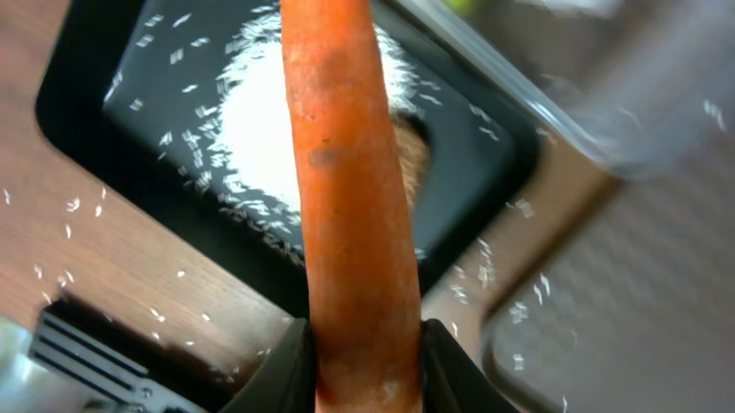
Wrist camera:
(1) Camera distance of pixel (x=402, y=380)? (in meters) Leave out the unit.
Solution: 0.082
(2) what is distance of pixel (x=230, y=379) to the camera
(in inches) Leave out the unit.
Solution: 12.3
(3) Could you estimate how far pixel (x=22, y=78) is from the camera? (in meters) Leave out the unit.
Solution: 0.270
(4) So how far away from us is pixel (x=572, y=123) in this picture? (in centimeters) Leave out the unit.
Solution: 22.5
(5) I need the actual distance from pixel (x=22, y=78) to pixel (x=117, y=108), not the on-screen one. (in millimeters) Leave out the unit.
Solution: 80
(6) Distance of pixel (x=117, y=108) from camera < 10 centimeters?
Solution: Nope
